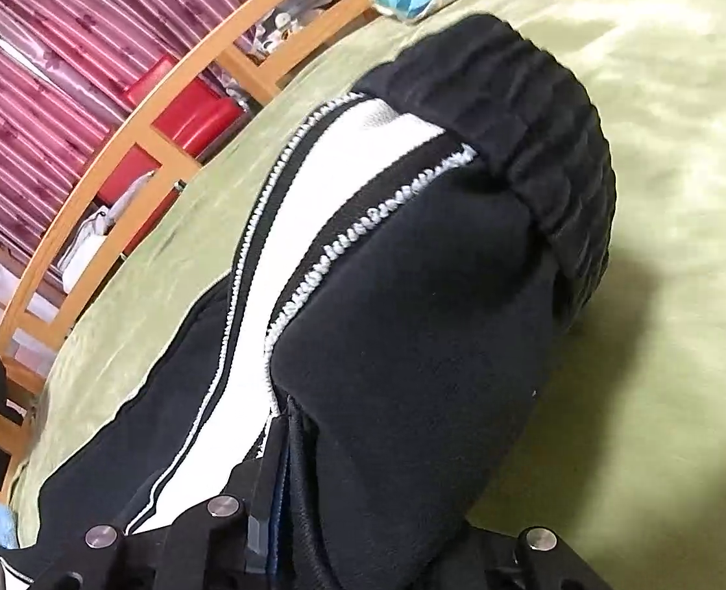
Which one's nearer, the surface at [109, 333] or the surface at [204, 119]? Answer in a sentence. The surface at [109, 333] is closest.
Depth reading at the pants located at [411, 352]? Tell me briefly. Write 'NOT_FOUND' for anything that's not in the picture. Depth: 77 millimetres.
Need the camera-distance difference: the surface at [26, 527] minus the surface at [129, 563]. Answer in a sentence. The surface at [26, 527] sits 434 millimetres further back.
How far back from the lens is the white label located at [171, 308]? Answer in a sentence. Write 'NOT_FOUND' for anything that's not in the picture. NOT_FOUND
